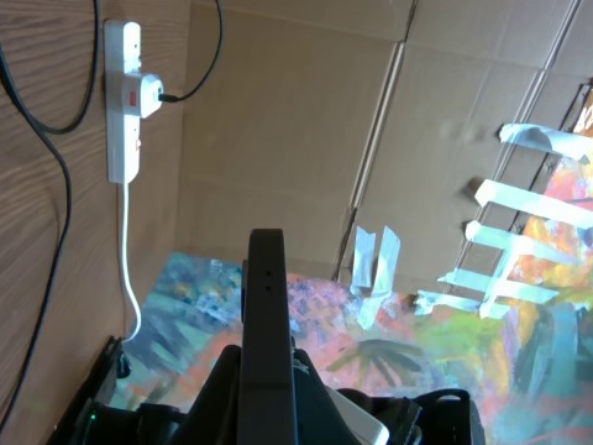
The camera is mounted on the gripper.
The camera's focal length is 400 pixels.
The additional distance from the camera to the spot at pixel (526,245), beyond the spot at pixel (351,72), is 0.186 m.
The distance from the camera to the spot at pixel (388,118) is 0.915 m.
The actual distance between the spot at pixel (425,155) and the spot at pixel (420,62) is close to 0.205 m.
The distance from the camera to the spot at pixel (425,155) is 0.952 m.
From the lens, the spot at pixel (431,335) is about 1.184 m away.
Relative to the camera, the spot at pixel (111,284) sits at a depth of 0.622 m.
The picture puts the spot at pixel (420,62) at a depth of 0.868 m.
The segment joining the spot at pixel (388,118) and the spot at pixel (351,72) has a length of 0.132 m.
